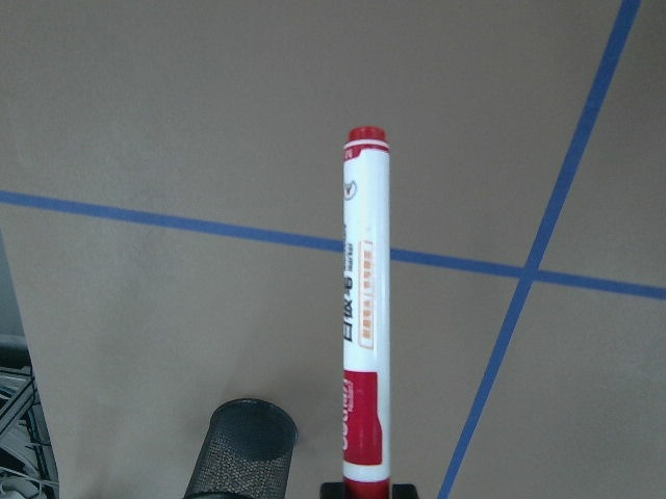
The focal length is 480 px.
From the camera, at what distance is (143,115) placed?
1.051 feet

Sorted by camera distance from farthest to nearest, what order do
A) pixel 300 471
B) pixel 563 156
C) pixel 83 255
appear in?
pixel 300 471, pixel 83 255, pixel 563 156

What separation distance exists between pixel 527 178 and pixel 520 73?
68mm

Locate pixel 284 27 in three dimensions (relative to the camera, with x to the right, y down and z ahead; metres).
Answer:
(-0.029, -0.134, 0.287)

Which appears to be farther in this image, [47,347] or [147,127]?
[47,347]

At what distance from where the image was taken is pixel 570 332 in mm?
378

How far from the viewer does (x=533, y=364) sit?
1.300 feet

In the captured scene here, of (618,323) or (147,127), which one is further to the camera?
(618,323)

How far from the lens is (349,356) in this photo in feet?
0.45

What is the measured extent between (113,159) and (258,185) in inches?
4.03

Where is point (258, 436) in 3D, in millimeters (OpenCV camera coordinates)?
(-64, 158, 412)

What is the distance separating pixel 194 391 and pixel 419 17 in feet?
1.17

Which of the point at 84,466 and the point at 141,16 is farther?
the point at 84,466

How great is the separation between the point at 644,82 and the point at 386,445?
27.7 cm

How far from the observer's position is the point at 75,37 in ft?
0.98

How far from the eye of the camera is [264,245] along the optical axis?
362mm

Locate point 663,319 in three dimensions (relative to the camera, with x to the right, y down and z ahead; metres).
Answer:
(0.252, 0.052, 0.367)

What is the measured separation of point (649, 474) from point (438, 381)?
0.23m

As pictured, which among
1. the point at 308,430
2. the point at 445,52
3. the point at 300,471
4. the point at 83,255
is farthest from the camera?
the point at 300,471

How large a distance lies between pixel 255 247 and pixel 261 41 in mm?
144

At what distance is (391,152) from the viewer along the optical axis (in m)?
0.32

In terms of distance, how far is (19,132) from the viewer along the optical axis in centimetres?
33.2

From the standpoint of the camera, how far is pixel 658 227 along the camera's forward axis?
13.04 inches
